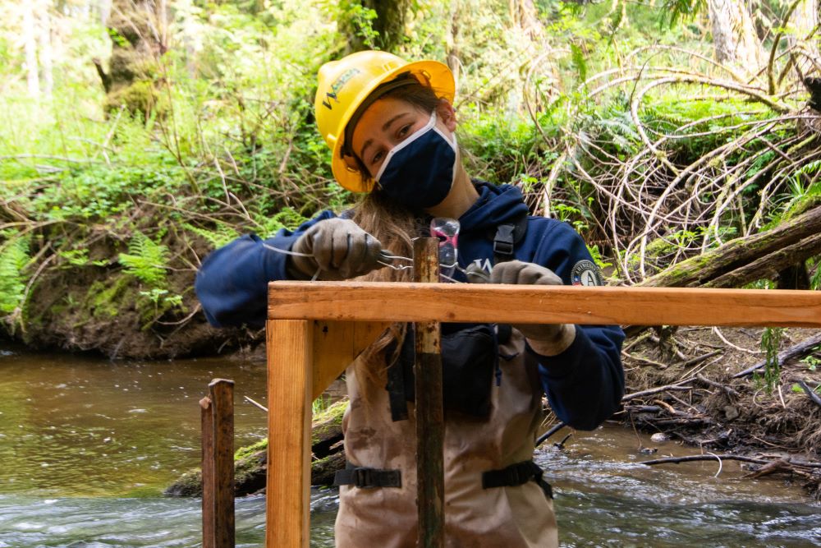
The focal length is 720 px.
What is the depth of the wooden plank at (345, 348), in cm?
144.9
